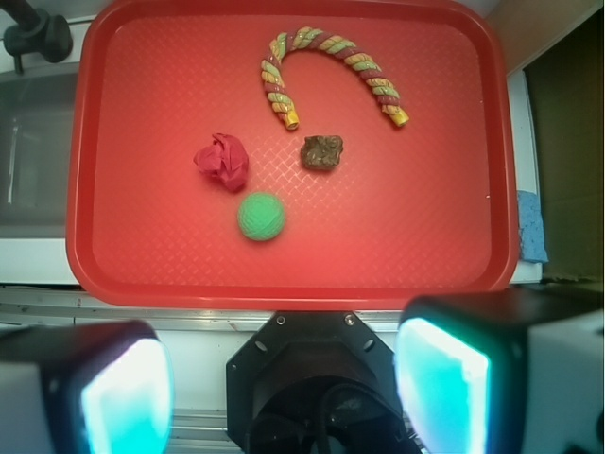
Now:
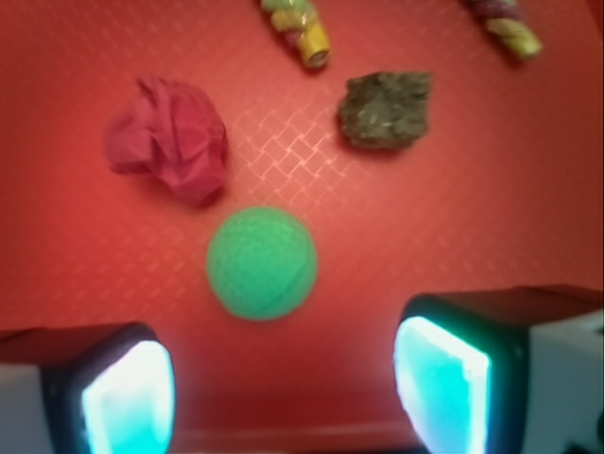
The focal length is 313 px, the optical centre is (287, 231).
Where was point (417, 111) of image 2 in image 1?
[332, 153]
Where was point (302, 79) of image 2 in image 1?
[285, 135]
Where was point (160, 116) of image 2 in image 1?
[225, 153]
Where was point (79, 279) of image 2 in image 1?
[171, 224]
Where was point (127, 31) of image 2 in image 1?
[200, 104]
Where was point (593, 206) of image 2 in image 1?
[439, 203]
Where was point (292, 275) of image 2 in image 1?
[273, 218]
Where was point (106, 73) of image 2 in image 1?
[189, 125]
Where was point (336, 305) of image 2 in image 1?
[295, 243]
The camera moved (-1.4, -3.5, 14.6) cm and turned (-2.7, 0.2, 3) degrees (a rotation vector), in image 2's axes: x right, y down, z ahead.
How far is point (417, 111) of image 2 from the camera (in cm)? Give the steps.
In image 1: (332, 153)
Lens distortion: small
Without the rotation = (332, 153) rotated by (2.7, -0.2, -3) degrees = (327, 135)
Parallax in x = 327 - 417 = -90 px
Pixels from centre = 327 - 287 = 40 px
Depth = (focal length × move right - pixels from centre × move ahead) / parallax = (313 × (-1.4) - 40 × 14.6) / (-90) = (-438.2 - 584) / (-90) = -1022.2 / (-90) = 11.4 cm
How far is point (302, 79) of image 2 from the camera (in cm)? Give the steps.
In image 1: (285, 135)
Lens distortion: small
Without the rotation = (285, 135) rotated by (2.7, -0.2, -3) degrees = (278, 119)
Parallax in y = 119 - 79 = 40 px
Pixels from centre = 119 - 231 = -112 px
Depth = (focal length × move down - pixels from centre × move ahead) / parallax = (313 × (-3.5) - (-112) × 14.6) / 40 = (-1095.5 - (-1635.2)) / 40 = 539.7 / 40 = 13.5 cm
